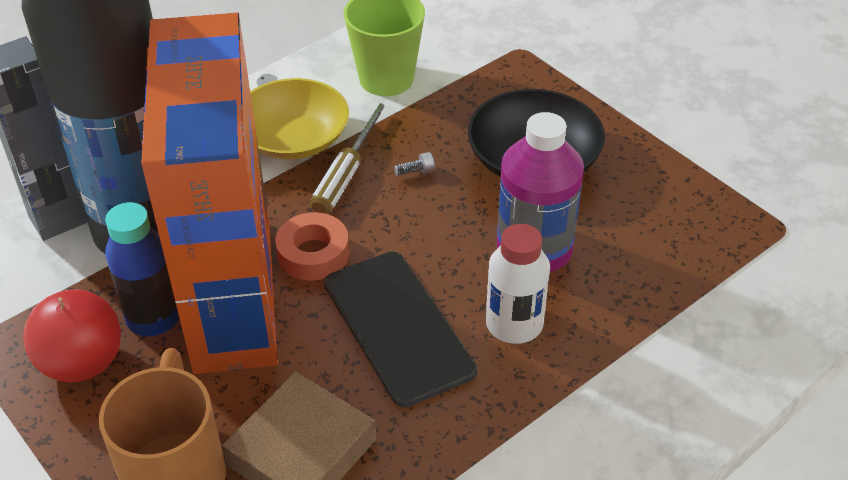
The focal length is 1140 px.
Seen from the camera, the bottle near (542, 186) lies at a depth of 874 mm.
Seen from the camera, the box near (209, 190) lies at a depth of 737 mm.
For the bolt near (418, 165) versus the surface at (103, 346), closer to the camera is the surface at (103, 346).
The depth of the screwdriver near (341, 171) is 998 mm.
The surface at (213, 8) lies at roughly 2809 mm from the camera.
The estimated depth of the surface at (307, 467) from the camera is 783 mm.
